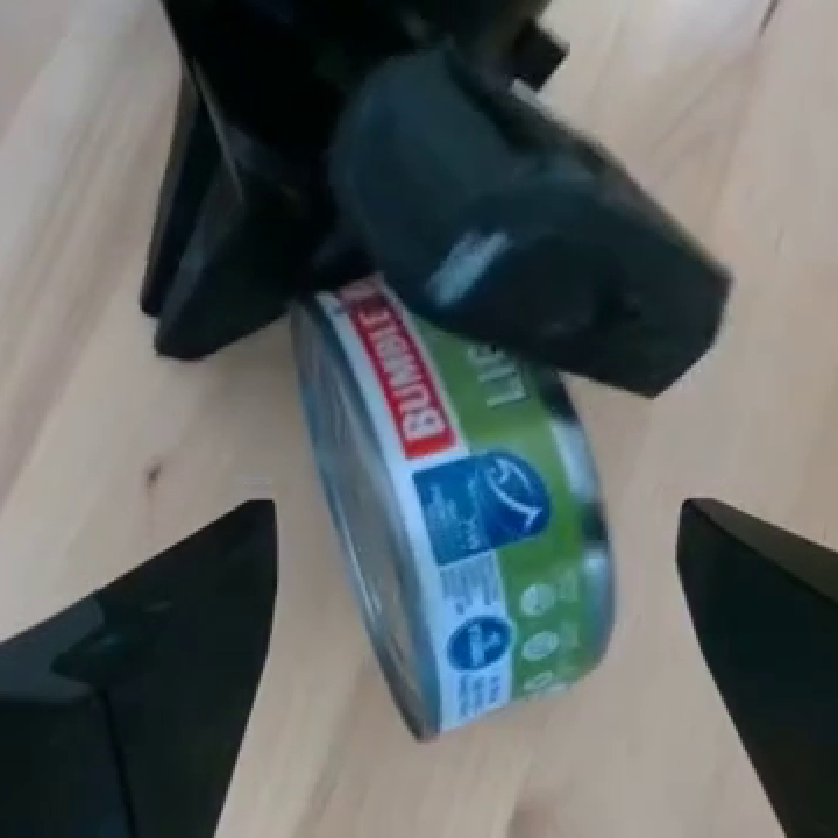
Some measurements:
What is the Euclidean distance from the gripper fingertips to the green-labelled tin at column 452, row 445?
approx. 0.015 m

